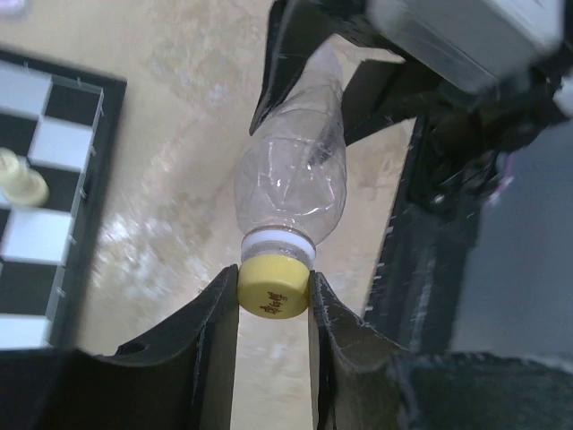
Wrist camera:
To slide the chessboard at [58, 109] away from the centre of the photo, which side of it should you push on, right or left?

Right

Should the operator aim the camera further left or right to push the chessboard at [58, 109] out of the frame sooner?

Right

